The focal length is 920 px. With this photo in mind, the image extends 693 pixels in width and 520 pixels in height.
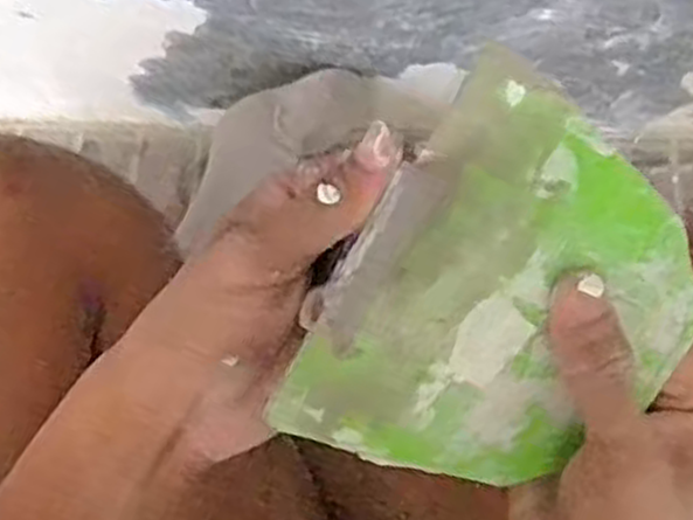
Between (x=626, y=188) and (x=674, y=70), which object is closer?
(x=626, y=188)

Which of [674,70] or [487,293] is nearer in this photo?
[487,293]

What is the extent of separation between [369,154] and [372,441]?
0.085m

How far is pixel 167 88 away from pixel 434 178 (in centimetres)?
36.4

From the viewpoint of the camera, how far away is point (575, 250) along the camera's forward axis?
266 millimetres

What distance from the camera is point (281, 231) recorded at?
11.18 inches

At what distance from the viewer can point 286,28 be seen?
51.4 cm

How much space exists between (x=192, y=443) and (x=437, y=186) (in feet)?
0.414

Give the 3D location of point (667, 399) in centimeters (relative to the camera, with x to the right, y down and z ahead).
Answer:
(10.0, 4.4, 28.2)

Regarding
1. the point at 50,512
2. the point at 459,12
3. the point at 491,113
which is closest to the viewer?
the point at 491,113

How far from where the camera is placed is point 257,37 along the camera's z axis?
0.522m

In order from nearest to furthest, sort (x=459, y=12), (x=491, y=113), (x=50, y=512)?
(x=491, y=113) → (x=50, y=512) → (x=459, y=12)

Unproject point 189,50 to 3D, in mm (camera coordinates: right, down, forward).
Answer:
(-89, -120, 542)

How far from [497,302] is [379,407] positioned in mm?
47

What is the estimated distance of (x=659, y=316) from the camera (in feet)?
0.900

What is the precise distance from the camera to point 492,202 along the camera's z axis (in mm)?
260

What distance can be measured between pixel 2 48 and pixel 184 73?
0.100m

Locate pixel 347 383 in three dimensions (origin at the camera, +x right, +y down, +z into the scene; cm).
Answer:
(0.1, 3.6, 27.0)

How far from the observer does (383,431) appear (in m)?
0.276

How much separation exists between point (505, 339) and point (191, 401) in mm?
103

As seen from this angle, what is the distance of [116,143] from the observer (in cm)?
63.6

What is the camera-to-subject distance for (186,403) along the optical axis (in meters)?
0.302

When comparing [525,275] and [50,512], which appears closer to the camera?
[525,275]
